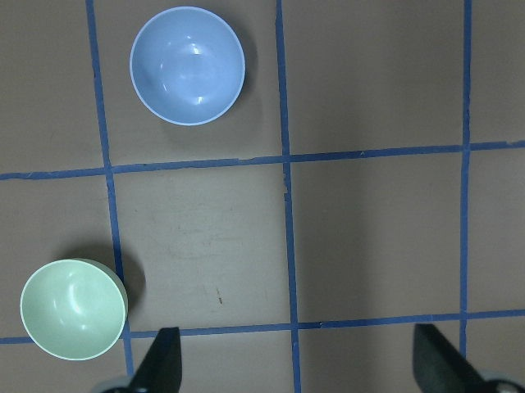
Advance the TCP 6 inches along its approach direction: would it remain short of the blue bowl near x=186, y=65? yep
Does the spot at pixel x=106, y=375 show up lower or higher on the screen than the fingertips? lower
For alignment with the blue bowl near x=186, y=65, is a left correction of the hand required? yep
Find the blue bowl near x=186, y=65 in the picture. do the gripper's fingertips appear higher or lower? lower
